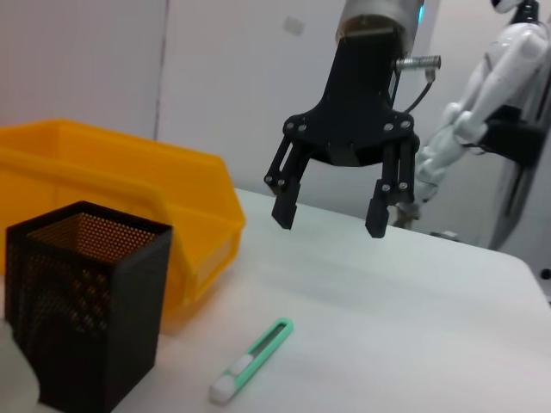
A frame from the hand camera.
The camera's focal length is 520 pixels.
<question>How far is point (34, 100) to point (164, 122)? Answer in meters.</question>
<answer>~0.297 m</answer>
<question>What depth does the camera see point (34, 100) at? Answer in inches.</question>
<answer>~22.9 in</answer>
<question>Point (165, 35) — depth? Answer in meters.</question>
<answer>~0.828 m</answer>
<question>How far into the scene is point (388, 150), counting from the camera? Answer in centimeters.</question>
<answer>~38.4 cm</answer>
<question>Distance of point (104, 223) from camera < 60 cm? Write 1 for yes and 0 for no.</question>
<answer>1</answer>
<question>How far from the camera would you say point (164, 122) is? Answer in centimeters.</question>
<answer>~86.6 cm</answer>
